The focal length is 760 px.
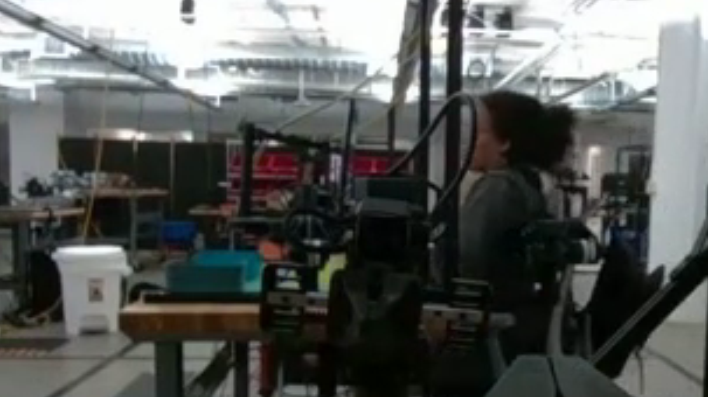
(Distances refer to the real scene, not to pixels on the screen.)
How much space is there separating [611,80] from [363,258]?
519.2 centimetres

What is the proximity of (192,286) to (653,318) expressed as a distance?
4.921 ft

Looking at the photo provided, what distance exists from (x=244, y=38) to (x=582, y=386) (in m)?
5.827

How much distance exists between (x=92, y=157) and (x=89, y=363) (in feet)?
5.818

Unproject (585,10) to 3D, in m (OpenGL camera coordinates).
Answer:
(1.653, 1.343, -5.315)

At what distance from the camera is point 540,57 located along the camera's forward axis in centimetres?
538.2

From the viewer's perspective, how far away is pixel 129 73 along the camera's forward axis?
228.40 inches

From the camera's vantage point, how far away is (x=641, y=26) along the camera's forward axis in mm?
5258

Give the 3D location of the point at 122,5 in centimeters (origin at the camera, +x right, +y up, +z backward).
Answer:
(-158.1, 133.7, -577.7)

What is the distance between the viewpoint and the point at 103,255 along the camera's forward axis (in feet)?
17.335

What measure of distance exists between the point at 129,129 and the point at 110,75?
39.2 centimetres

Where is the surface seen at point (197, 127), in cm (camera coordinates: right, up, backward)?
(-111.4, 51.0, -590.2)

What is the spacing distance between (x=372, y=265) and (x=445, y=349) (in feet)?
0.303

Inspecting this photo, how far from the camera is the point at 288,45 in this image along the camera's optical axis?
5.759m

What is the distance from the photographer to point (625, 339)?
2.454ft

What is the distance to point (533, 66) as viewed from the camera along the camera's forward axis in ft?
17.861

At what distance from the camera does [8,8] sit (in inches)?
221.95

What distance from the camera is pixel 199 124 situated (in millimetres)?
5904
